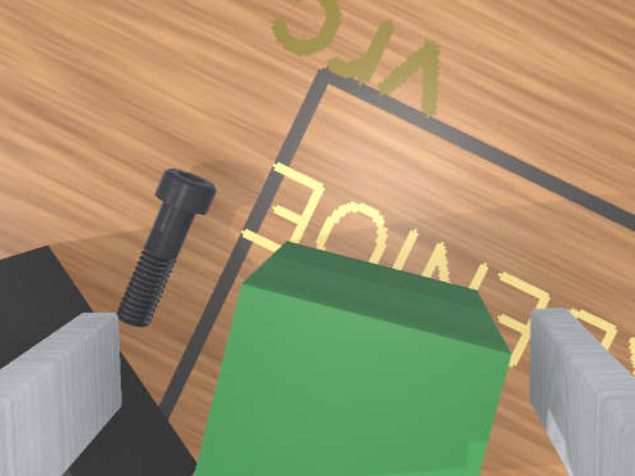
How far must the fingertips go to be at the block located at (31, 313), in centimetres? Number only. -> 6.2
What's the hand-relative offset to the point at (594, 189), in centimetres? Number only. Use signs: + is left and up and forward. -> (-6.1, 3.2, 2.1)
What forward distance along the tool axis separates the fingertips from the bolt, in centimetres? Number only. -> 1.4
What's the planar correction from the current tool axis to the bolt, in centimetres? Number only. Positive means left and up. -> (3.6, 2.1)
